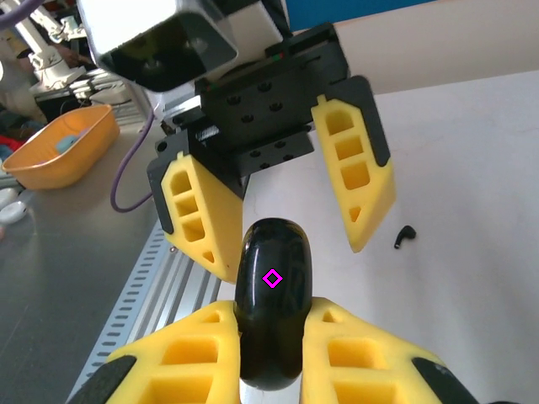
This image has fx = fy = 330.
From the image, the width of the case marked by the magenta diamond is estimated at 0.019 m.
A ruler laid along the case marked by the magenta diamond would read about 0.044 m.
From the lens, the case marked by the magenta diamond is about 0.081 m away.
